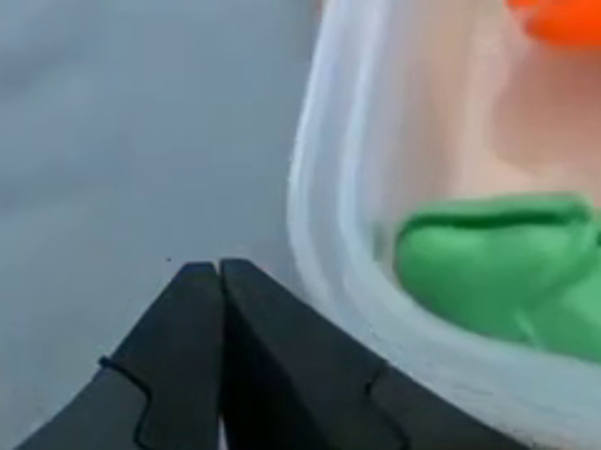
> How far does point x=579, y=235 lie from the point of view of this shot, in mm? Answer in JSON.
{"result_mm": 124}
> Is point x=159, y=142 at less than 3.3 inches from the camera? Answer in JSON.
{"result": false}
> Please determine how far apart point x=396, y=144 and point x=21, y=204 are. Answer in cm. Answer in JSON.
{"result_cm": 6.8}
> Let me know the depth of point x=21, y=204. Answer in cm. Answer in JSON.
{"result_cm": 14.3}
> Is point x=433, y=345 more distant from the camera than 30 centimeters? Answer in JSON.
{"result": false}
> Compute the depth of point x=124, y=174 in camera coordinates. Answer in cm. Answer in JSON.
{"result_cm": 14.5}
